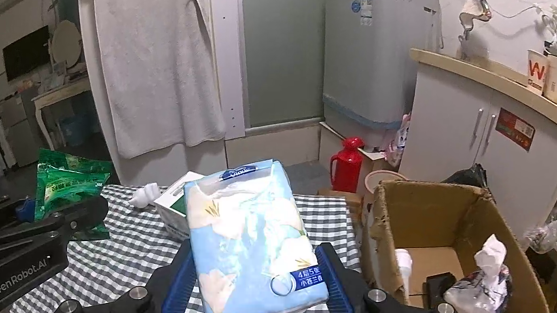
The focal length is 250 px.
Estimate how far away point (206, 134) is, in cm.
120.3
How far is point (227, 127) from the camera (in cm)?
129.0
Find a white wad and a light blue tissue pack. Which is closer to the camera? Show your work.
White wad: pixel (145, 194), depth ~ 44.8 cm
Light blue tissue pack: pixel (250, 245), depth ~ 10.0 cm
Compare the depths: 10.0 < 44.8
Closer: light blue tissue pack
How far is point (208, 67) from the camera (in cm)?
103.4
